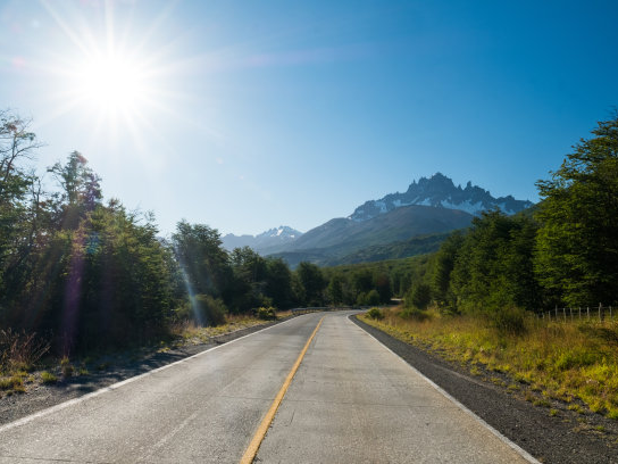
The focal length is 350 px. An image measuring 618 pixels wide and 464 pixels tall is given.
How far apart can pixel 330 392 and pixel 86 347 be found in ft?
31.6

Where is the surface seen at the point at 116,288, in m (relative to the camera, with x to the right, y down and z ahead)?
(-8.11, 2.38, 14.70)

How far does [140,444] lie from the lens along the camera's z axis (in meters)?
4.24

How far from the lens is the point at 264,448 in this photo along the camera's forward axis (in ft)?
14.0

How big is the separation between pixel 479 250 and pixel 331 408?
1210 inches

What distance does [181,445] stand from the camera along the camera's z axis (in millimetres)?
4263

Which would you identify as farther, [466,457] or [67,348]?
[67,348]

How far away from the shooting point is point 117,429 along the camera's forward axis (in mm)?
4704

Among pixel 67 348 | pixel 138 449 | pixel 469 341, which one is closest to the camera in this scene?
pixel 138 449

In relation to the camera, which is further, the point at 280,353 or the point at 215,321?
the point at 215,321

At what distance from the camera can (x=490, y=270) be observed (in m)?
31.0

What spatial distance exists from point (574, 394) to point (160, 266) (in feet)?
58.0

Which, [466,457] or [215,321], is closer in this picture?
[466,457]

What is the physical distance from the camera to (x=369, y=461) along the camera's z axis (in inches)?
159

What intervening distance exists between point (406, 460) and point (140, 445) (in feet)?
10.4

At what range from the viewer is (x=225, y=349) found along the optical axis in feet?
44.6

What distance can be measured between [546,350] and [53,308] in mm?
16474

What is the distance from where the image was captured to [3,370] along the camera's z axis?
26.8 feet

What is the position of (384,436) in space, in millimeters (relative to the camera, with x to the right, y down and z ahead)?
(1054, 2855, 4886)

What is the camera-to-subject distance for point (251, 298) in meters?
52.0

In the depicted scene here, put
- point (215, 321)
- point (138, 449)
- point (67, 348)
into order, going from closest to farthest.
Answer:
point (138, 449)
point (67, 348)
point (215, 321)

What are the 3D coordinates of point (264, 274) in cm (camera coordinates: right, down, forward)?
(-1014, 964, 7868)

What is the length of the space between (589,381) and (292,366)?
7310 millimetres
